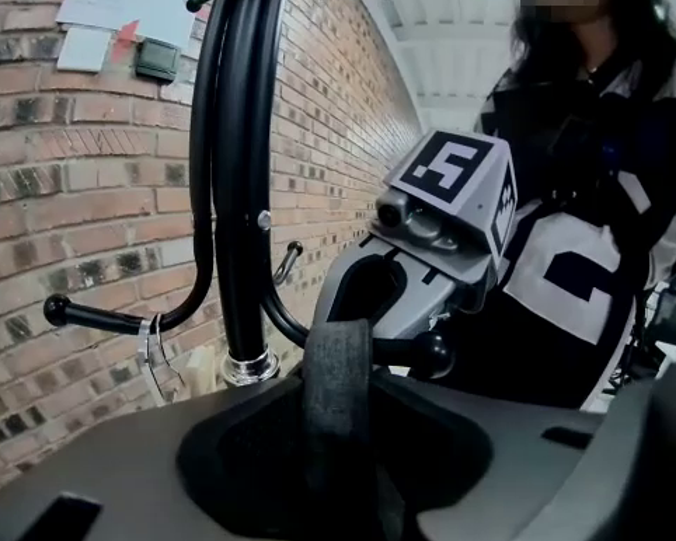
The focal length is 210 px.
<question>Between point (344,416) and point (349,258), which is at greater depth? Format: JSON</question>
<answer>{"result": "point (349,258)"}</answer>
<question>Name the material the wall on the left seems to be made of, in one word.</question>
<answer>Brick</answer>
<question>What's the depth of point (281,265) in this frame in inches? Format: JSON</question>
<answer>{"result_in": 9.3}</answer>
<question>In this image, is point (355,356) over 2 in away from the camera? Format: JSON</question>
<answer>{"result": true}</answer>
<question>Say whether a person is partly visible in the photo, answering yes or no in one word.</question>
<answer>Yes</answer>
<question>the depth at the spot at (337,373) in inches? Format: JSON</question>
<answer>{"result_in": 3.7}</answer>
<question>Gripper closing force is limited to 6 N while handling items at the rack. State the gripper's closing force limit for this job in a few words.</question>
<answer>6 N</answer>
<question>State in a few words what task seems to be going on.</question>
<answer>Hanging or removing items on a coat rack</answer>
